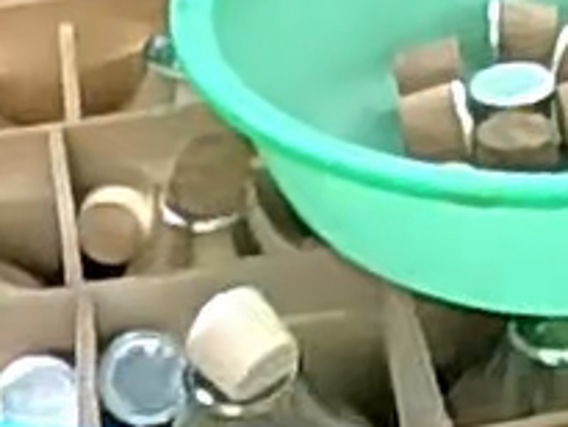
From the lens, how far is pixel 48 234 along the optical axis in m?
0.97

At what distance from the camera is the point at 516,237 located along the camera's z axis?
0.81m

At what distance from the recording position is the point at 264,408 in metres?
0.82

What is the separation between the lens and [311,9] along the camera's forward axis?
95.5cm

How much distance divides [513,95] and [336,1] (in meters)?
0.11

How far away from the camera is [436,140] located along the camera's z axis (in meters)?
0.90

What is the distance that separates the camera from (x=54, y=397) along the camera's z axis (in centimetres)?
85.8

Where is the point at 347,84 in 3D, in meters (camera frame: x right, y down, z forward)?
(0.032, -0.066, 0.934)

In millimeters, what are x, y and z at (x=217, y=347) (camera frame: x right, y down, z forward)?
(-28, 58, 803)

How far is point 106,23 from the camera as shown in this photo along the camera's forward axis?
42.85 inches

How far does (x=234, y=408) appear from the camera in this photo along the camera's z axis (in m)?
0.81

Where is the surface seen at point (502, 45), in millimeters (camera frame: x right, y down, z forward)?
(117, -90, 971)

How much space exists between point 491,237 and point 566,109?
123 millimetres

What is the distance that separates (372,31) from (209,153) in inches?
4.53

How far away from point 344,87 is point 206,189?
0.09 metres

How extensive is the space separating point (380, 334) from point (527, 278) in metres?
0.12

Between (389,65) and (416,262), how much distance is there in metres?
0.16

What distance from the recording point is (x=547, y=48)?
958 millimetres
